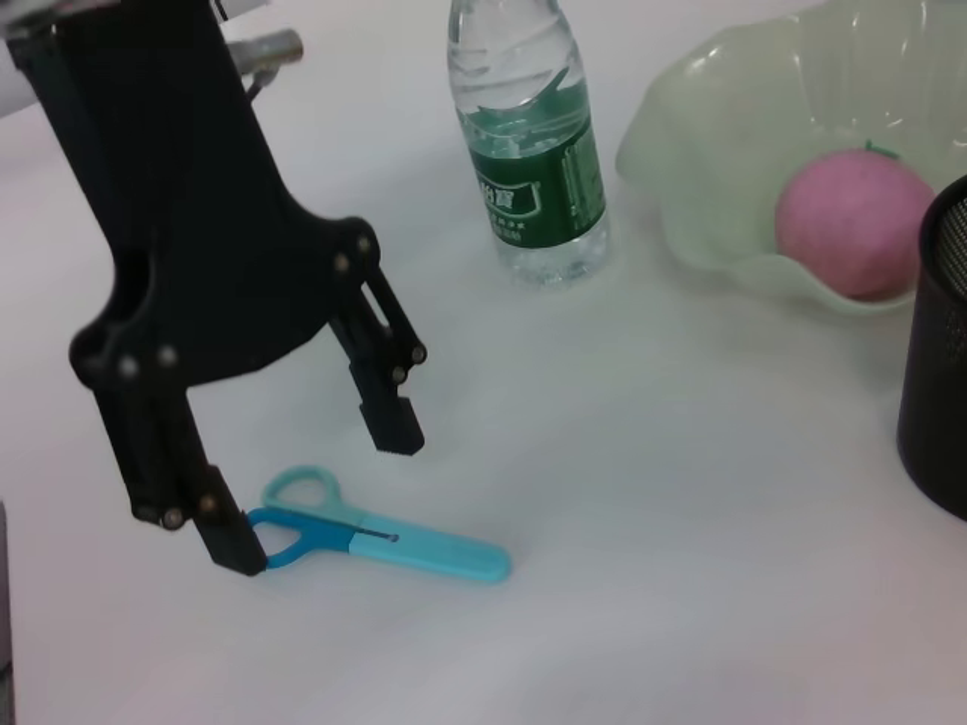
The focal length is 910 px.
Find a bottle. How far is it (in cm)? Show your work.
Location: (519, 86)
Edges: (469, 149), (591, 129)
Apparent size = √((591 − 469)² + (149 − 129)²) = 124 px
Physical size ≈ 5.6 cm
Depth = focal length × physical size / apparent size = 910 × 5.6 / 124 = 41.1 cm
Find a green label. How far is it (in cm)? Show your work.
Location: (546, 197)
Edges: (487, 206), (600, 174)
Apparent size = √((600 − 487)² + (206 − 174)²) = 117 px
Physical size ≈ 5.5 cm
Depth = focal length × physical size / apparent size = 910 × 5.5 / 117 = 42.8 cm
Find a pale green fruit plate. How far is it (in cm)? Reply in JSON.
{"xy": [843, 74], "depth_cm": 48.1}
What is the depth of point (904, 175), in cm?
38.0
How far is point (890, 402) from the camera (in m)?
0.373
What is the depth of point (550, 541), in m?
0.365
